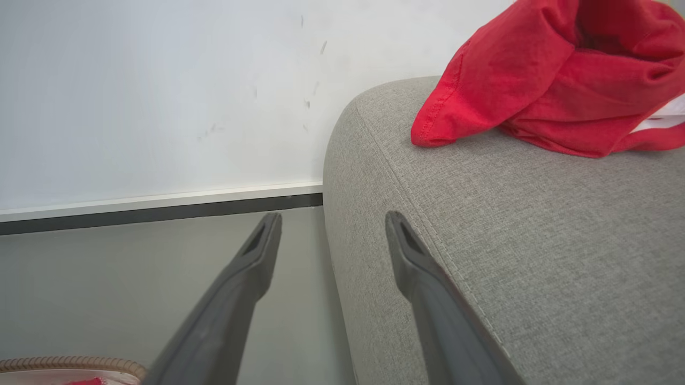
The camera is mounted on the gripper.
1. how about the surface at x=484, y=123, is it farther than 100 millimetres from the camera
Write 1 for yes and 0 for no.
1
2. Could you estimate how far the surface at x=204, y=27 is from the camera? Use mm.
366 millimetres
3. Need to know if the surface at x=249, y=192 is further from the camera than the surface at x=522, y=133. Write 1 for yes and 0 for no.
1
4. Given 300 millimetres, is the surface at x=610, y=251 nearer the camera than that? Write 1 for yes and 0 for no.
1
5. Estimate the distance between the camera and the surface at x=134, y=38. Use mm.
358 millimetres
6. distance camera the surface at x=355, y=179
Use mm.
251 millimetres
7. Can you estimate how far the surface at x=134, y=38 is from the surface at x=610, y=251? Use mm.
569 millimetres
